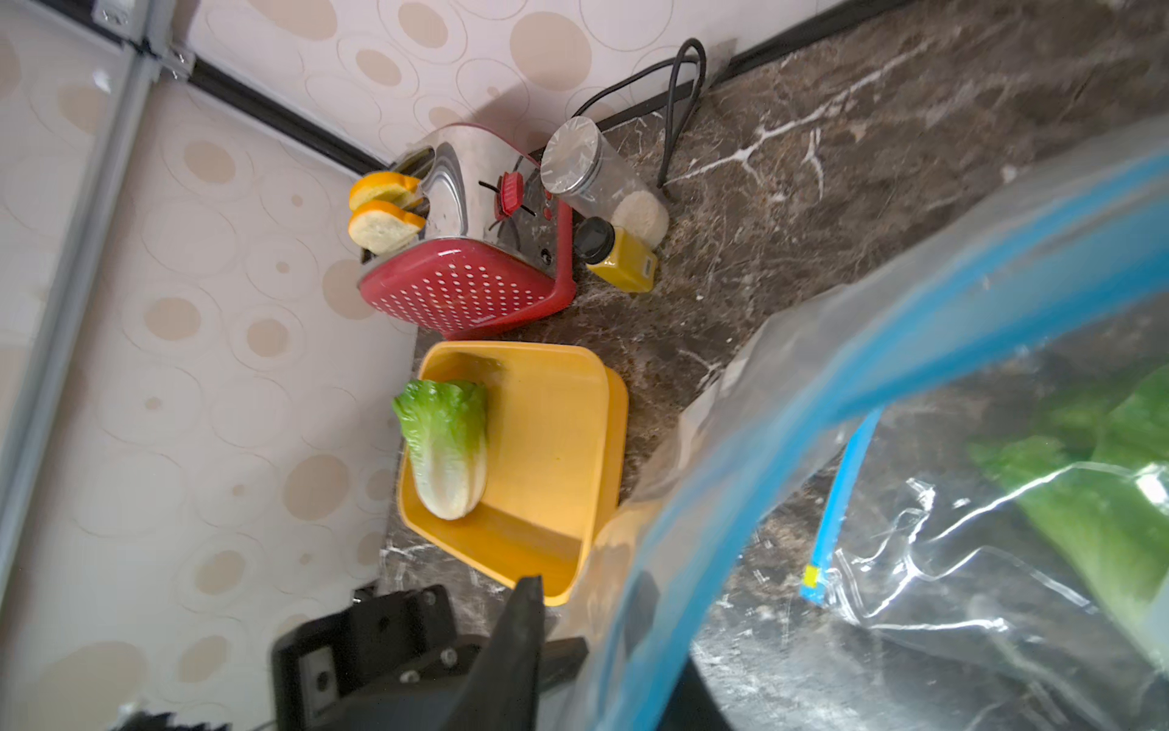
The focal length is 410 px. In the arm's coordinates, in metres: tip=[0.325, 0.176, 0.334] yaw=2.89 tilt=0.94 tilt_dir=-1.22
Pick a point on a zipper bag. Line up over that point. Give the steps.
Zipper bag: pixel (980, 601)
Going straight down, the gripper lands at: (819, 517)
Error right in the picture ≈ 0.088 m
Error up in the picture ≈ -0.037 m
Picture right, in the arm's axes = (cos(yaw), sin(yaw)) = (cos(2.89), sin(2.89)) = (-0.969, 0.249)
Picture up, in the arm's axes = (-sin(yaw), cos(yaw)) = (-0.249, -0.969)
Move = error right × picture right + error up × picture up = 0.088 × (-0.969, 0.249) + (-0.037) × (-0.249, -0.969) = (-0.076, 0.058) m
Target = tip + move = (0.325, 0.176) + (-0.076, 0.058) = (0.249, 0.234) m
Length of the move = √((-0.076)² + 0.058²) = 0.096 m
Lined up before moving (within 0.02 m)? 0.096 ≥ 0.02, so no
